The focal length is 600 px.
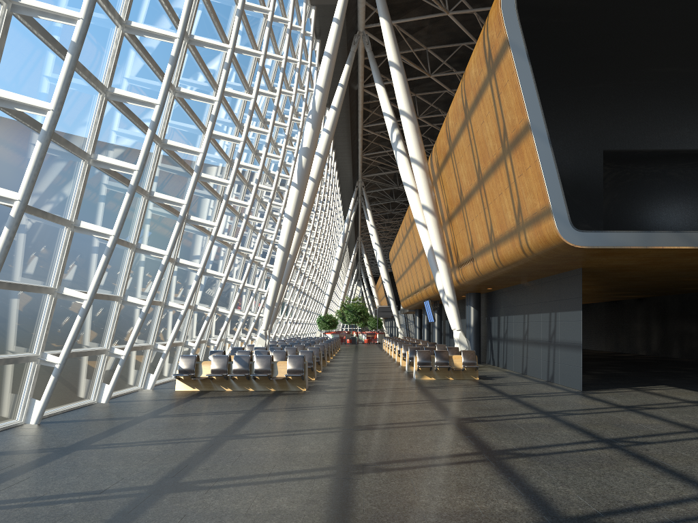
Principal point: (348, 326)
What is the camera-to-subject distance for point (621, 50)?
1471 cm

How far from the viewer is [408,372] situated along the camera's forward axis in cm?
2064

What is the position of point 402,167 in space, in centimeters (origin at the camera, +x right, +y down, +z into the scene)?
(221, -660, 2484)

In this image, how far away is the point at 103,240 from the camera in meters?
11.1

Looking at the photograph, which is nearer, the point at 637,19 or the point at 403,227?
the point at 637,19

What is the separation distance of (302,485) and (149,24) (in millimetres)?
9030

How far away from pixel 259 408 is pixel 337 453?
4490mm

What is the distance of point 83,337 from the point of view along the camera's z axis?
11318 millimetres

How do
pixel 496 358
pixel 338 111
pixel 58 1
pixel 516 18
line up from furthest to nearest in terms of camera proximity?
pixel 338 111, pixel 496 358, pixel 516 18, pixel 58 1

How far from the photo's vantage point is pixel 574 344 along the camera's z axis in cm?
1525

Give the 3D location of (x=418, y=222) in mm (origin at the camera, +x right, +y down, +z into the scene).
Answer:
(2831, -4232, 24348)

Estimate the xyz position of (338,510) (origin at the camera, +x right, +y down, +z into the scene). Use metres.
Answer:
(-0.09, 1.59, 5.18)

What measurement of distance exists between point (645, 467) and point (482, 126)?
9678 millimetres

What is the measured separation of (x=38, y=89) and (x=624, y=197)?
17.0 metres

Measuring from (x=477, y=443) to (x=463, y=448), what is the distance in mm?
407

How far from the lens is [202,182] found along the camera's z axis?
15.7 metres

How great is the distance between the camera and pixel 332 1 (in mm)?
23037

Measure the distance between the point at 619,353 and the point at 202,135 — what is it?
29.6 metres

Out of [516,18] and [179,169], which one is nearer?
[516,18]

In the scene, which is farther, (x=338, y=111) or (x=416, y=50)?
(x=416, y=50)

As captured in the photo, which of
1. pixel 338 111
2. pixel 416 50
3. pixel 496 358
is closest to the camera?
pixel 496 358

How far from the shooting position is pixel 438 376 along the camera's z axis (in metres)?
18.0

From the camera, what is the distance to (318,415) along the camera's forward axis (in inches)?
421
